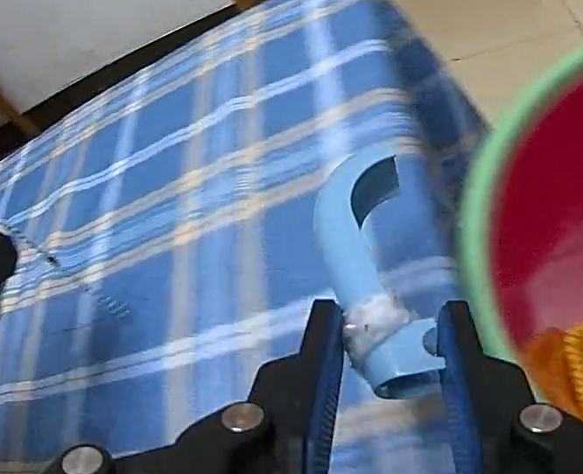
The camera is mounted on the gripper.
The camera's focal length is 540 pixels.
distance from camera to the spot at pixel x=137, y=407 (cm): 22
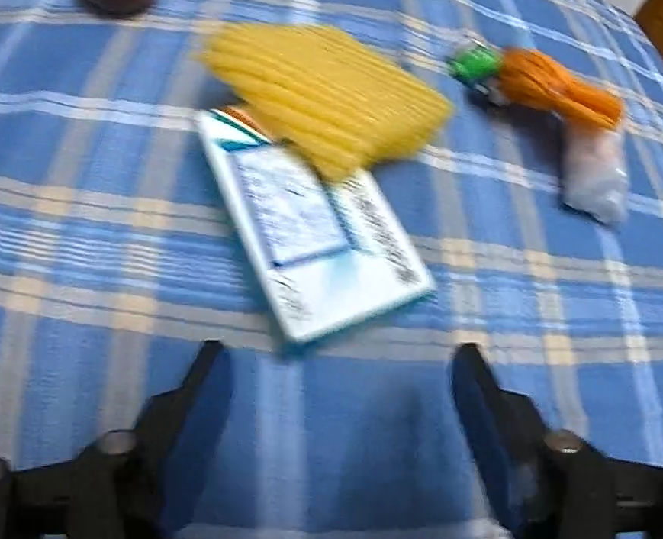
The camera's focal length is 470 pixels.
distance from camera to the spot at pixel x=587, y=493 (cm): 6
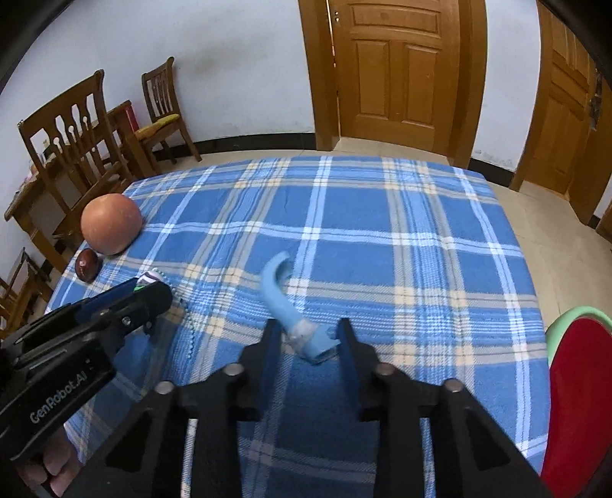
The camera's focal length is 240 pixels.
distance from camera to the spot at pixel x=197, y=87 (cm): 116
